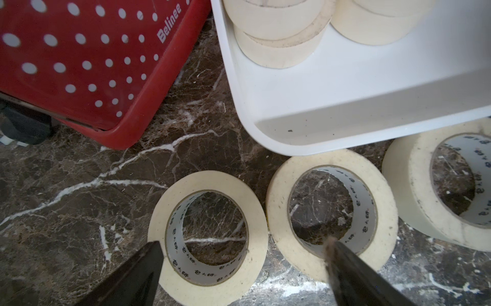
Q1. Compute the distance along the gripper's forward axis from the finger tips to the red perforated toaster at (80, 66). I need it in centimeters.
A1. 7.9 cm

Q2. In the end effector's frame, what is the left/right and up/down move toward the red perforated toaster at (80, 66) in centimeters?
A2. 12.2 cm left; 8.4 cm up

